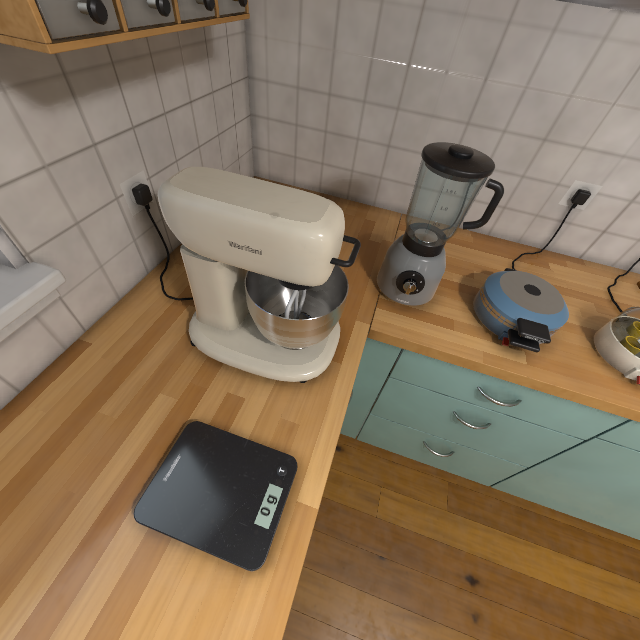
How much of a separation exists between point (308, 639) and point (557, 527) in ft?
3.716

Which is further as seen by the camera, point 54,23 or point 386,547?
point 386,547

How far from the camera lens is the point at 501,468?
1152mm

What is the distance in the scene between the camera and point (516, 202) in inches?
40.81

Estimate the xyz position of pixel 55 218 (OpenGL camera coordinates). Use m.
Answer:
(-0.483, 0.185, -0.567)

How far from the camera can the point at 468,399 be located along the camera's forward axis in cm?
91.7

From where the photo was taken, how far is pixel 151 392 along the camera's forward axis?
24.63 inches

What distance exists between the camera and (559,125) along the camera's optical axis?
86.6cm

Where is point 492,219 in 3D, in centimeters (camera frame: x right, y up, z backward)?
(61.0, 35.5, -109.9)

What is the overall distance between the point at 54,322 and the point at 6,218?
0.214m

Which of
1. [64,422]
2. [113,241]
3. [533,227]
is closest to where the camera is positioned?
[64,422]

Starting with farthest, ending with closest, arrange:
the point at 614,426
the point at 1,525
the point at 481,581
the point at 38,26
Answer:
the point at 481,581, the point at 614,426, the point at 1,525, the point at 38,26

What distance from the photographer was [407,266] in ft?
2.544

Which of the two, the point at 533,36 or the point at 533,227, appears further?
the point at 533,227

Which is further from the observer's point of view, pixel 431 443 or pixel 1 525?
pixel 431 443

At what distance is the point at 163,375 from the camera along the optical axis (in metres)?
0.652

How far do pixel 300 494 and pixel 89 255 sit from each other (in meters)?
0.640

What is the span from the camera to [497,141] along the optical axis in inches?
36.81

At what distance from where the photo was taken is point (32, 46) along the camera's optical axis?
328 millimetres

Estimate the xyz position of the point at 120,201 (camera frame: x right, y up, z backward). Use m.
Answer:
(-0.443, 0.263, -0.689)

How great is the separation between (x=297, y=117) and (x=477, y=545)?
1792 mm

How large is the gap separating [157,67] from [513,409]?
1231 millimetres

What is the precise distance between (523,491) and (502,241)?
0.979 metres
